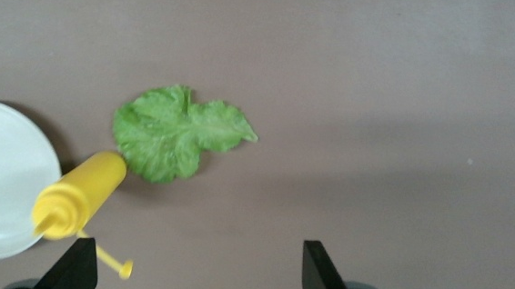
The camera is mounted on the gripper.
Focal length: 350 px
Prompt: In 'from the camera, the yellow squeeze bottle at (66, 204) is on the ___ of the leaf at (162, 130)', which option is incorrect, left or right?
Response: right

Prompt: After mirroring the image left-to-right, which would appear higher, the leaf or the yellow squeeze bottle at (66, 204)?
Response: the leaf

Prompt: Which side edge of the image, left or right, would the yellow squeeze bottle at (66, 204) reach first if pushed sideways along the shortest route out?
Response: left

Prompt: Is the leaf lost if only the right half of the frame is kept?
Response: yes

